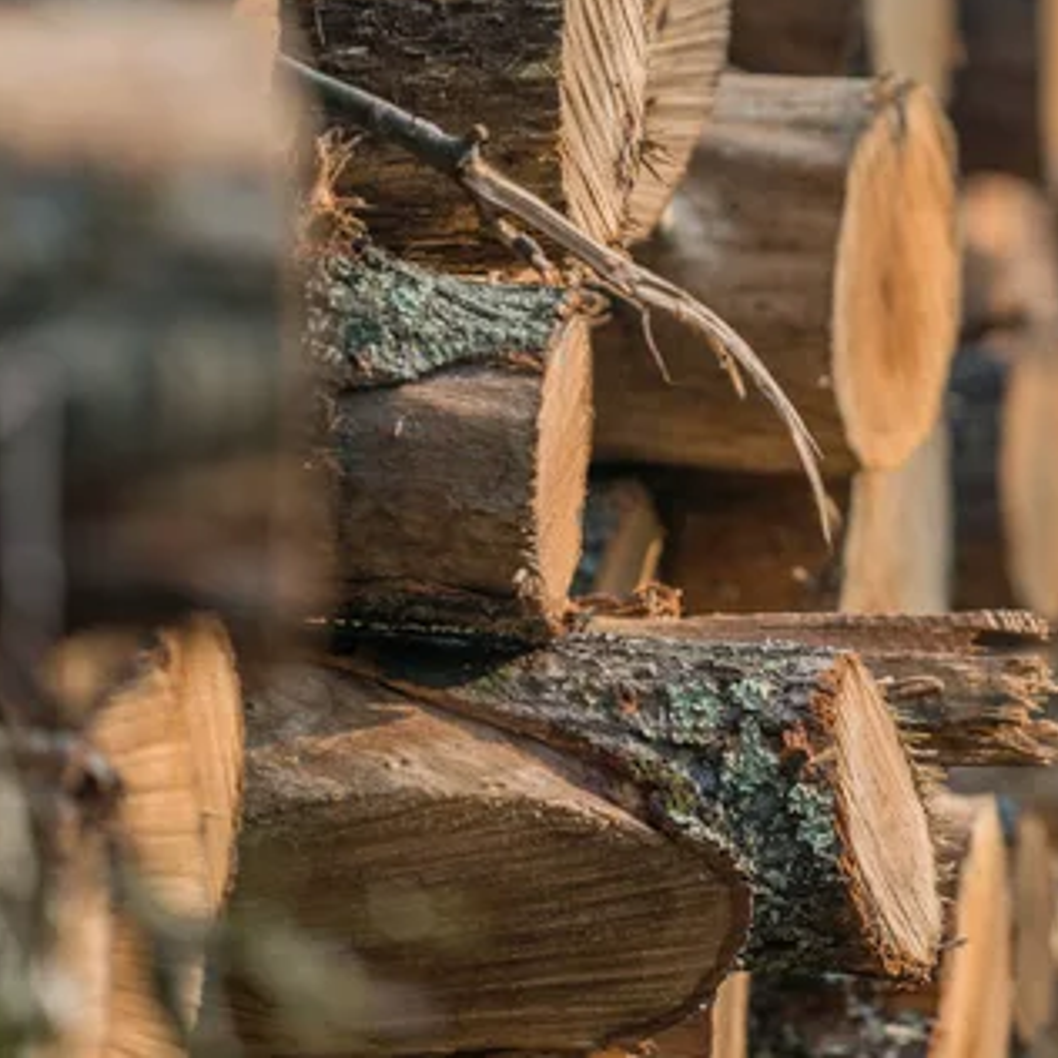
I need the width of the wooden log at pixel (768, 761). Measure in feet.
0.5
